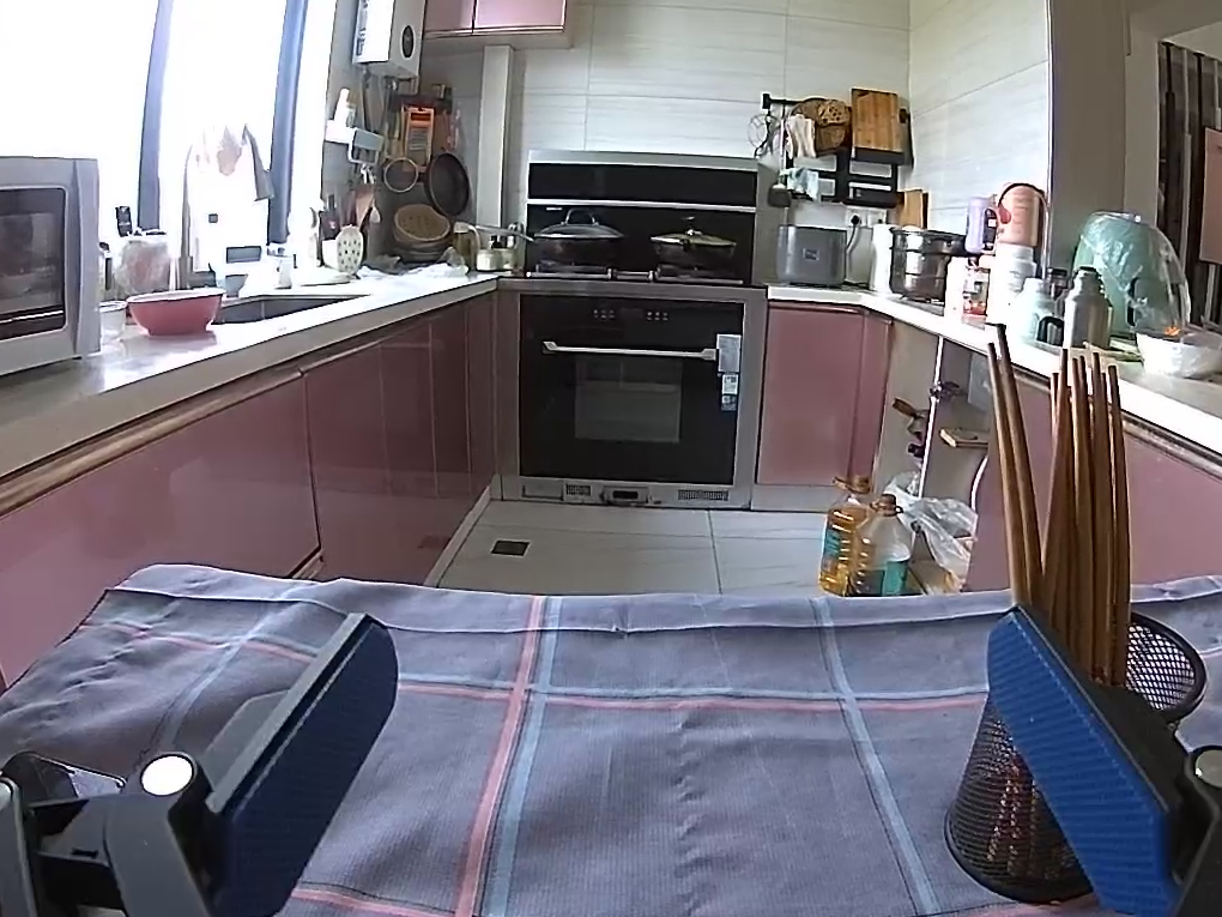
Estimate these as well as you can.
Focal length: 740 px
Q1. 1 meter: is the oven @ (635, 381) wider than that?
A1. No.

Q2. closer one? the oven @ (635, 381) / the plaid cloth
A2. The plaid cloth.

